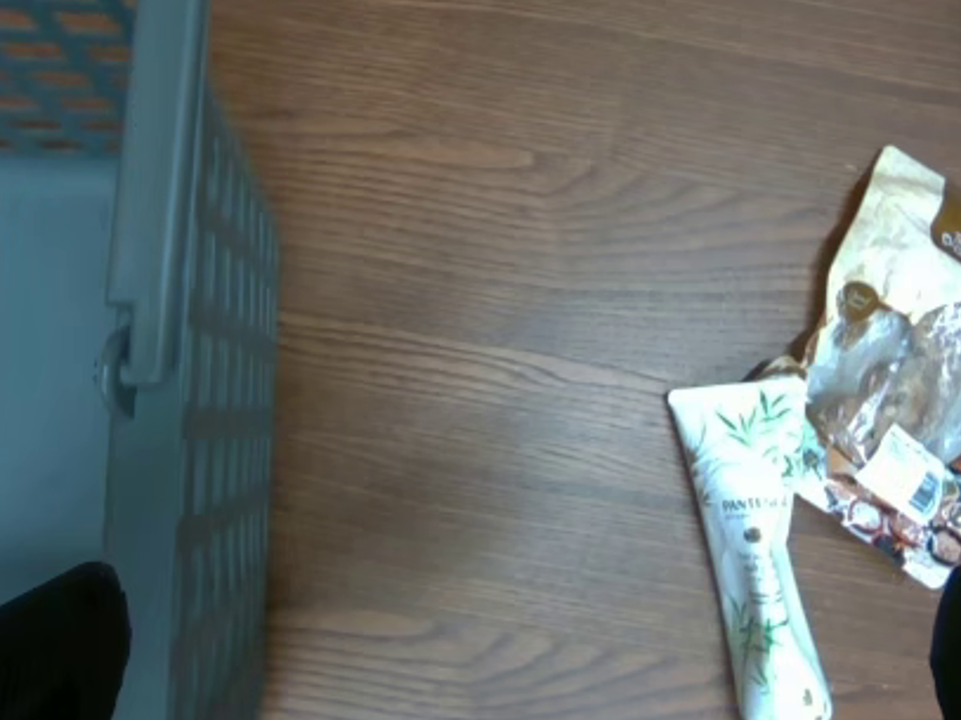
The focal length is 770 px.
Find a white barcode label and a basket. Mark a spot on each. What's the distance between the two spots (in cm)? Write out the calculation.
White barcode label: at (900, 475), depth ≈ 43.5 cm
Basket: at (20, 249), depth ≈ 44.2 cm
Gap in the image plane ≈ 52.4 cm
Depth gap = 44.2 − 43.5 = 0.7 cm
Straight-line distance = √(gap in the image plane² + depth gap²) = √(52.4² + 0.7²) = 52.4 cm
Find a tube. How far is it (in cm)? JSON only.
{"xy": [747, 437], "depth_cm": 43.3}
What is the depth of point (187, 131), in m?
0.181
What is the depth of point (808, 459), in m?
0.436
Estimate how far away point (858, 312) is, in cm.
45.0
